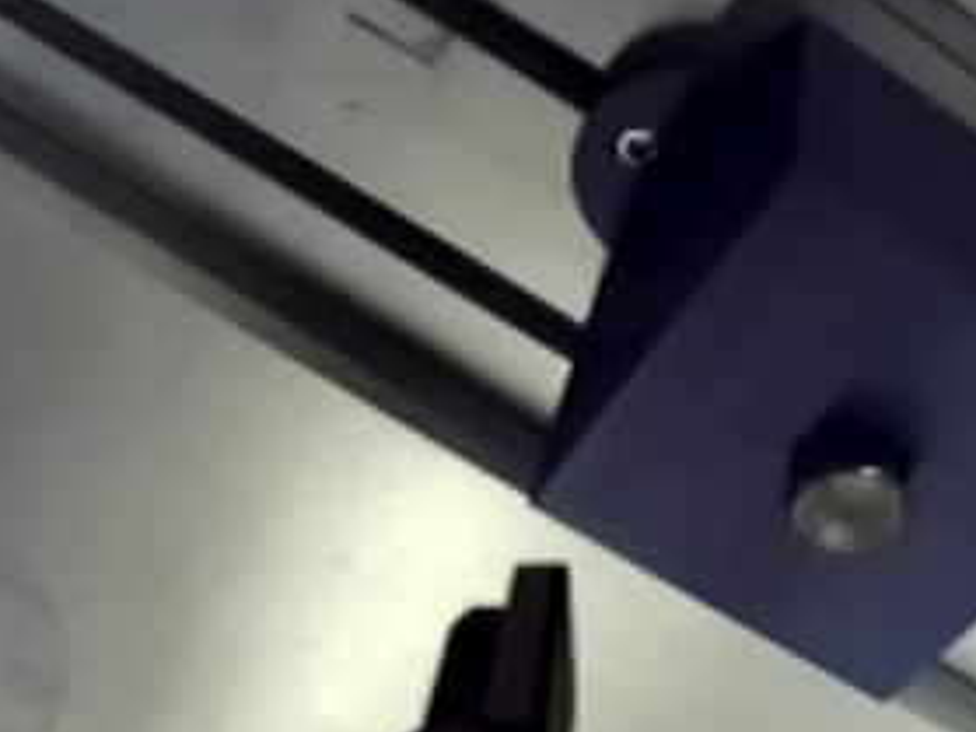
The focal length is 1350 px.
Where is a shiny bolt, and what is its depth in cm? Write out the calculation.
Location: (848, 509)
Edges: (792, 511), (904, 511)
Apparent span = 904 - 792 = 112 px
True span ≈ 1.7 cm
Depth = focal length × true span / apparent span = 1350 × 1.7 / 112 = 20.5 cm
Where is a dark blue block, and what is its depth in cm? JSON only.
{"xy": [855, 281], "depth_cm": 18.7}
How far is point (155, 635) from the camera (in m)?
0.336
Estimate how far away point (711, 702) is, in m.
0.327
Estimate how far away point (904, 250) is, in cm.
18.4
